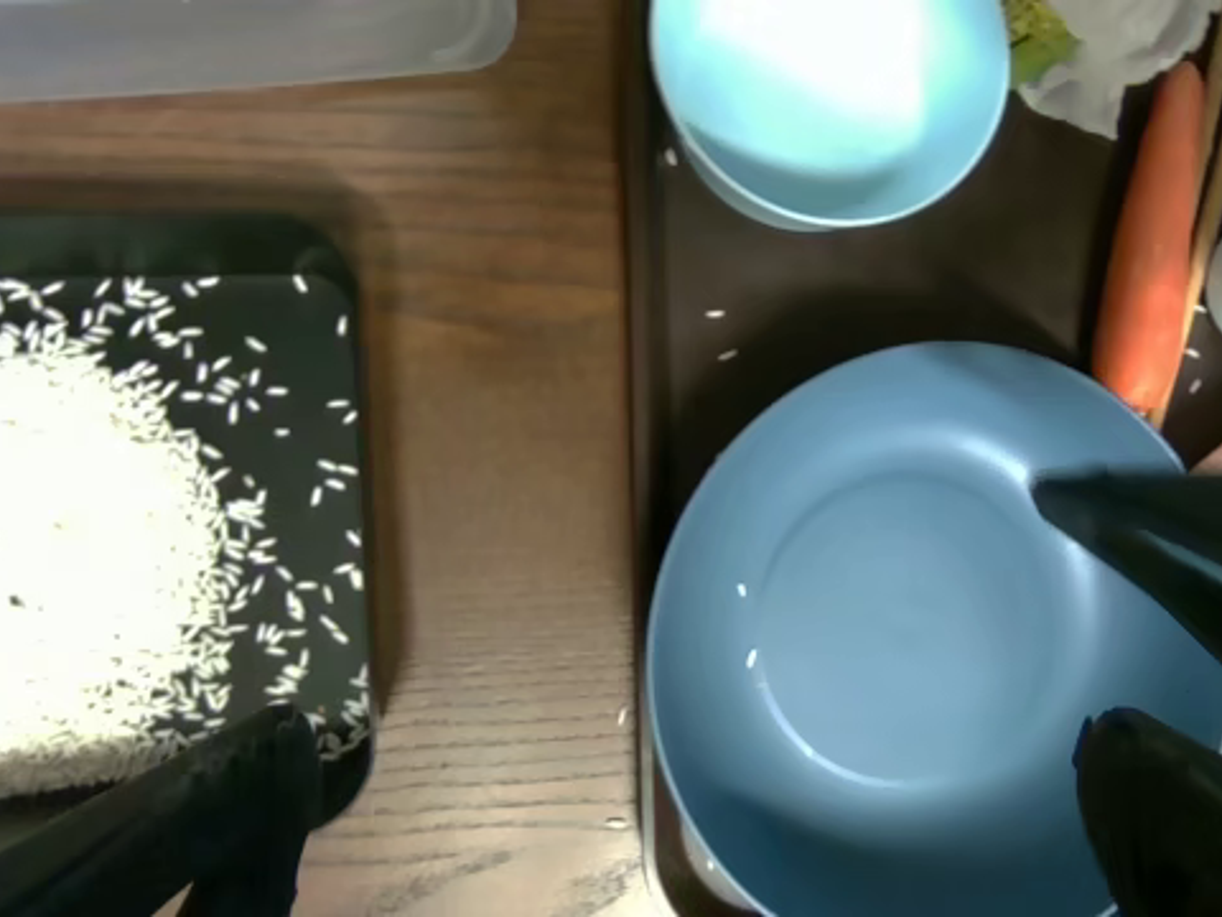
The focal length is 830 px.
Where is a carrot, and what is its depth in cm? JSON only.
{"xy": [1139, 327], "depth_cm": 30.0}
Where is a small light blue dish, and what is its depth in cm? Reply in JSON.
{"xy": [833, 98], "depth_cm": 30.4}
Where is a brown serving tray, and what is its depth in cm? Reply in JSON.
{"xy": [981, 271], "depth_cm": 31.7}
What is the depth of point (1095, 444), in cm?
28.4
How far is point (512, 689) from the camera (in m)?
0.289
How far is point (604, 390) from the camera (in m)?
0.296
